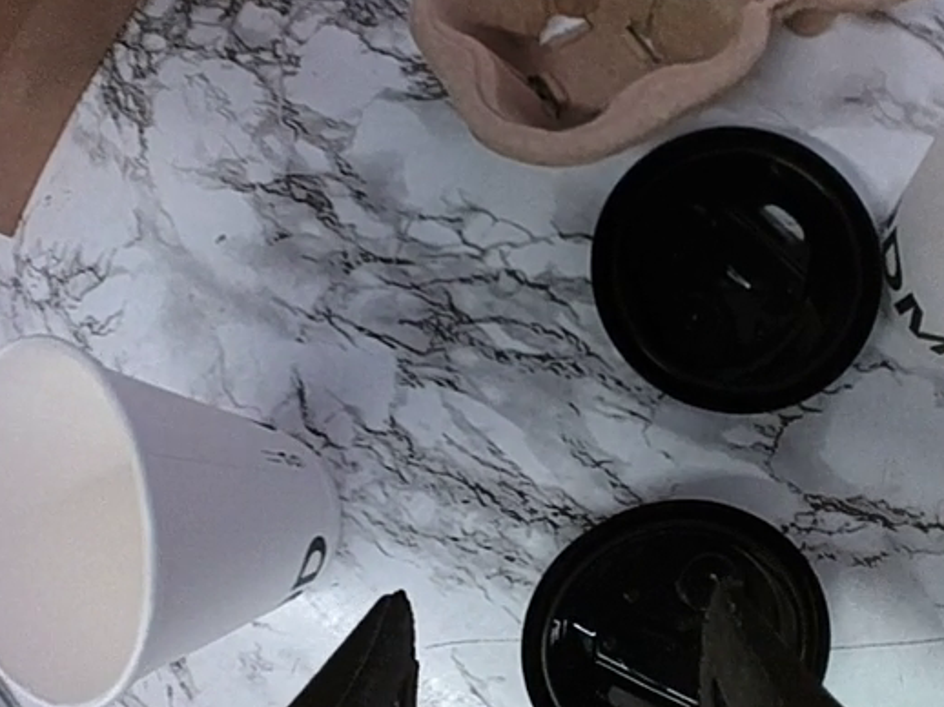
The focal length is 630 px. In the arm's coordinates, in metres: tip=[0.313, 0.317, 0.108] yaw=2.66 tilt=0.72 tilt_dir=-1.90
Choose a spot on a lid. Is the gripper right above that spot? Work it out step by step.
Lid: at (738, 266)
Going straight down, the gripper lands at: (592, 559)
Gap right in the image ≈ 0.049 m
Gap up in the image ≈ 0.089 m
Image right, in the arm's axes = (cos(yaw), sin(yaw)) = (cos(2.66), sin(2.66)) = (-0.886, 0.463)
Image up, in the arm's axes = (-sin(yaw), cos(yaw)) = (-0.463, -0.886)
Move = gap right · image right + gap up · image up = 0.049 · (-0.886, 0.463) + 0.089 · (-0.463, -0.886) = (-0.085, -0.056) m
Goal = tip + move = (0.313, 0.317) + (-0.085, -0.056) = (0.228, 0.261) m
Distance to move = √((-0.085)² + (-0.056)²) = 0.102 m
Lined up (within 0.02 m)? 0.102 ≥ 0.02, so no
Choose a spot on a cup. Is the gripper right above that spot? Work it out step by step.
Cup: at (155, 520)
Going straight down, the gripper lands at: (592, 559)
Gap right in the image ≈ -0.075 m
Gap up in the image ≈ 0.013 m
Image right, in the arm's axes = (cos(yaw), sin(yaw)) = (cos(2.66), sin(2.66)) = (-0.886, 0.463)
Image up, in the arm's axes = (-sin(yaw), cos(yaw)) = (-0.463, -0.886)
Move = gap right · image right + gap up · image up = -0.075 · (-0.886, 0.463) + 0.013 · (-0.463, -0.886) = (0.060, -0.046) m
Goal = tip + move = (0.313, 0.317) + (0.060, -0.046) = (0.373, 0.271) m
Distance to move = √(0.060² + (-0.046)²) = 0.076 m
Lined up (within 0.02 m)? 0.076 ≥ 0.02, so no
